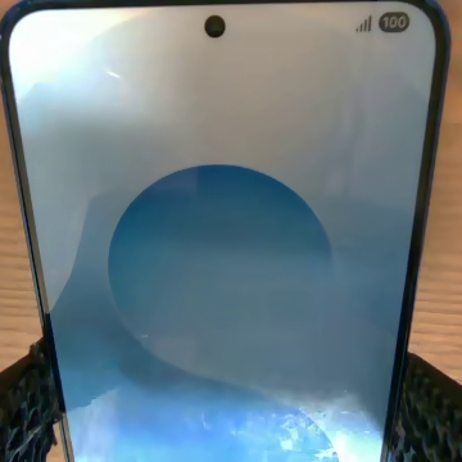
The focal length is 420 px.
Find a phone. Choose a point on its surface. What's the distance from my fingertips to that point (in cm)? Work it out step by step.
Where the fingertips would meet: pixel (222, 379), depth ≈ 9.5 cm
Phone: pixel (225, 122), depth ≈ 7.0 cm
Forward = object depth − fingertip depth = 7.0 − 9.5 = -2.5 cm
Right of the fingertips ≈ 0.1 cm
Down from the fingertips ≈ -5.2 cm
Total distance = √(forward² + right² + down²) = √((-2.5)² + 0.1² + (-5.2)²) = 5.8 cm
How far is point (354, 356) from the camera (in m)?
0.083
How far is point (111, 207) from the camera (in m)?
0.076
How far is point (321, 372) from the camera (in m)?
0.085
